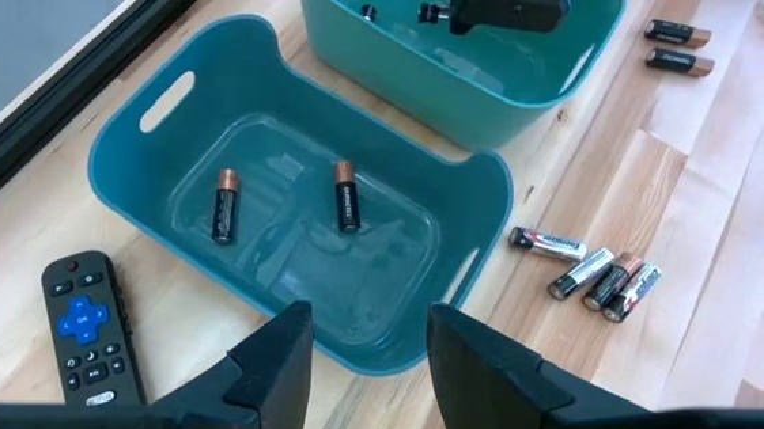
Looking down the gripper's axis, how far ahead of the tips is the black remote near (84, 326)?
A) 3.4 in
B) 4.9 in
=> B
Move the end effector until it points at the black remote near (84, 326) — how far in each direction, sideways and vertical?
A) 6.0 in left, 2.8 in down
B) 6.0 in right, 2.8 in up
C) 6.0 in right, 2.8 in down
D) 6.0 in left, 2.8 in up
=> A
